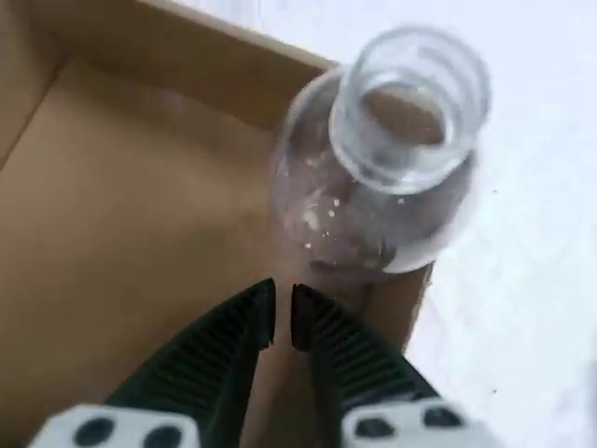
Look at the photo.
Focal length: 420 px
| estimated depth of the cardboard box at x=122, y=234 (cm) | 16.0 |
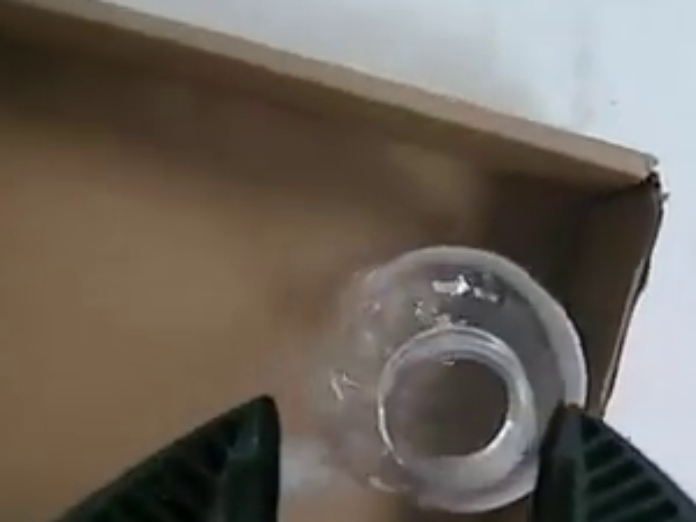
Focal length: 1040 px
| estimated depth of the spot at x=209, y=84 (cm) | 23.8 |
